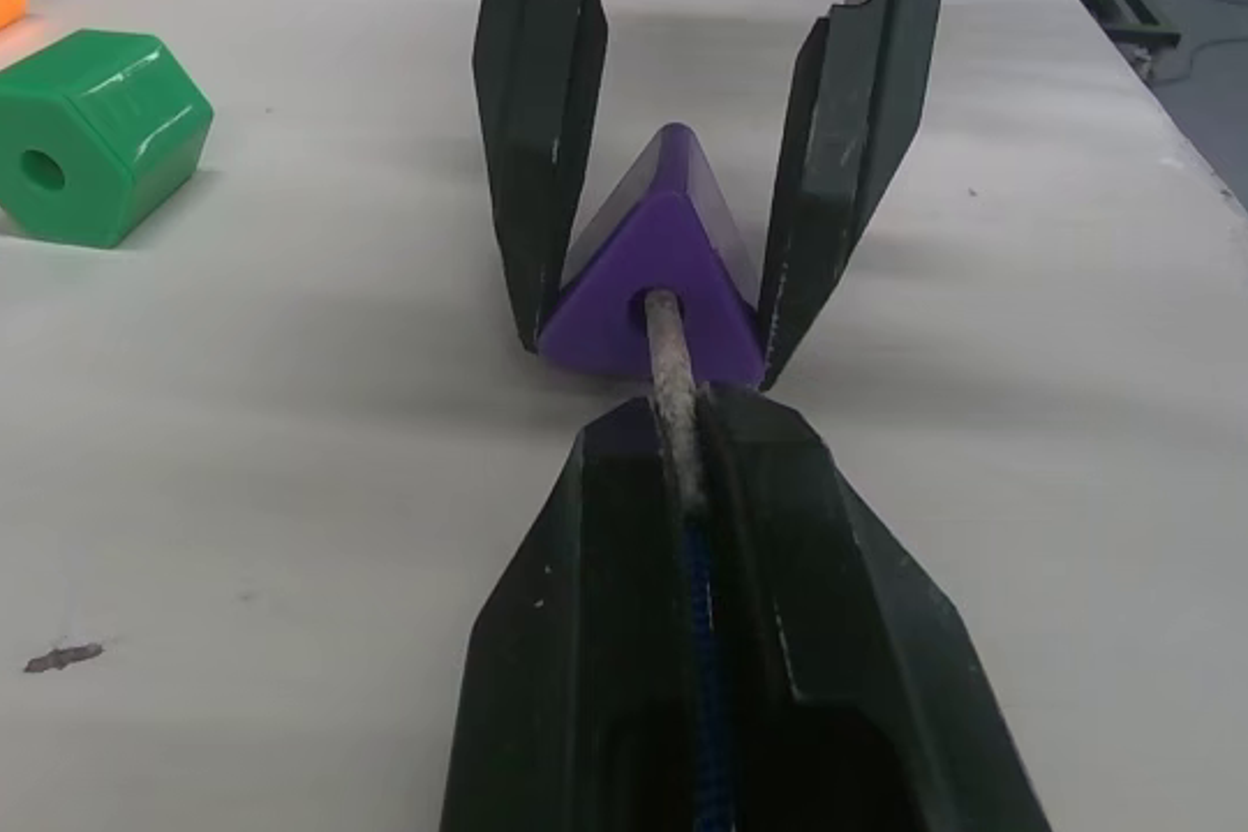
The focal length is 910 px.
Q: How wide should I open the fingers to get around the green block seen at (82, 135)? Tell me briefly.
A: 3.9 cm
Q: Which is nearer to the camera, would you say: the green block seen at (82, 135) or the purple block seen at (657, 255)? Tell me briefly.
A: Should be the purple block.
